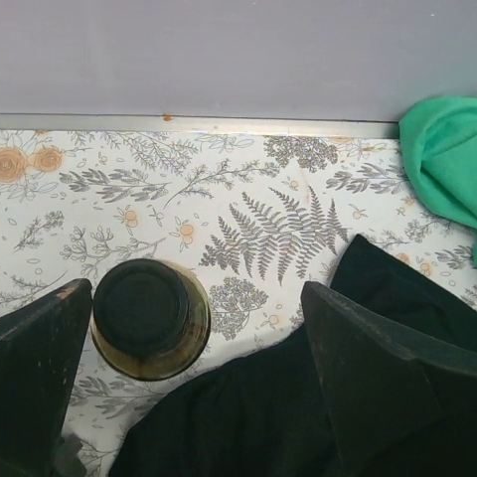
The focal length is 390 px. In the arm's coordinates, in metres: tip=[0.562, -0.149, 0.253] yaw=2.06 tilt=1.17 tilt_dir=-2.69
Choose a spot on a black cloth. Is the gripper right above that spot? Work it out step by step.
Black cloth: at (250, 417)
Where the gripper would land: (173, 331)
Gap right in the picture: about 0.063 m
Gap up in the picture: about -0.070 m
Picture right, in the arm's axes = (cos(yaw), sin(yaw)) = (cos(2.06), sin(2.06)) = (-0.470, 0.883)
Picture up, in the arm's axes = (-sin(yaw), cos(yaw)) = (-0.883, -0.470)
Move = gap right * picture right + gap up * picture up = 0.063 * (-0.470, 0.883) + (-0.070) * (-0.883, -0.470) = (0.032, 0.089) m
New position = tip + move = (0.562, -0.149) + (0.032, 0.089) = (0.594, -0.060) m
Distance to move = sqrt(0.032^2 + 0.089^2) = 0.095 m
Lined up (within 0.02 m)? 0.095 >= 0.02, so no
